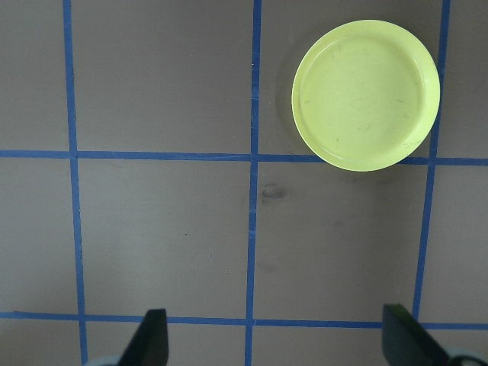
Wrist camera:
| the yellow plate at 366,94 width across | 18.6 cm |
